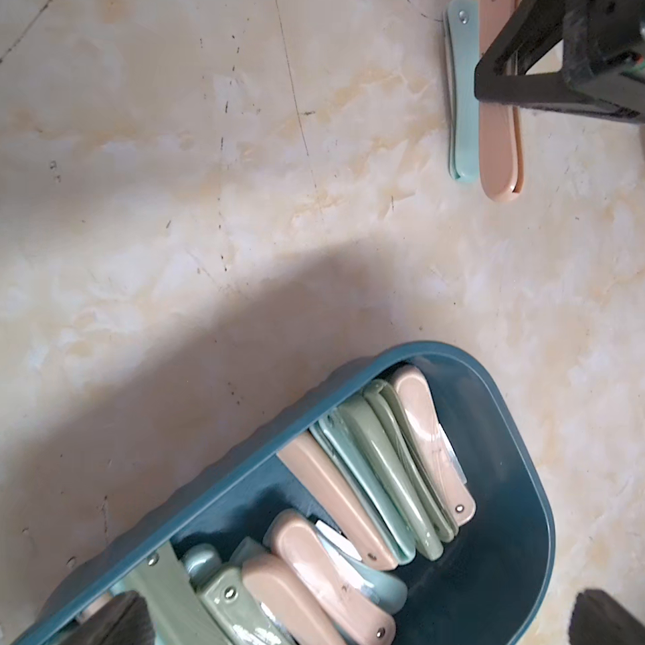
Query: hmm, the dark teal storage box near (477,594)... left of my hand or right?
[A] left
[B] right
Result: B
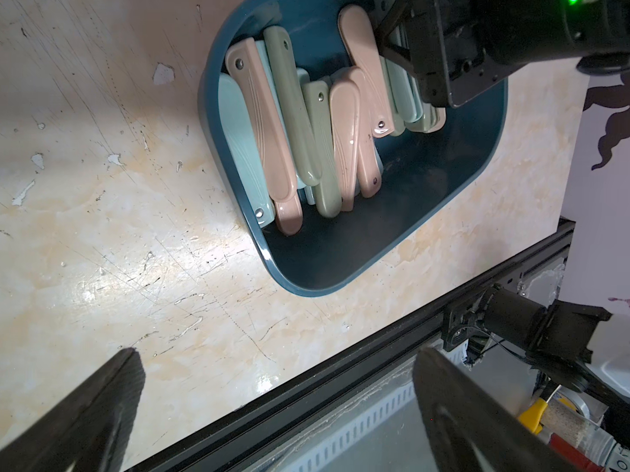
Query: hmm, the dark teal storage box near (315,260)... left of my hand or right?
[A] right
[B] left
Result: A
